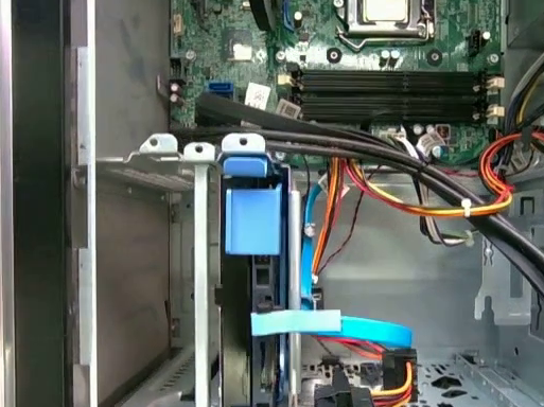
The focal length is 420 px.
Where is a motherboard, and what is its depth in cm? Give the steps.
Position in the image: (345, 37)
Edge pixels: (171, 72), (499, 72)
Apparent size = 499 - 171 = 328 px
Actual size ~ 24.2 cm
Depth = focal length * actual size / apparent size = 420 * 24.2 / 328 = 31.0 cm
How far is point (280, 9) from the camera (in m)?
0.286
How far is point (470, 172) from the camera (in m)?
0.318
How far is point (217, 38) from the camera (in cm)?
30.7
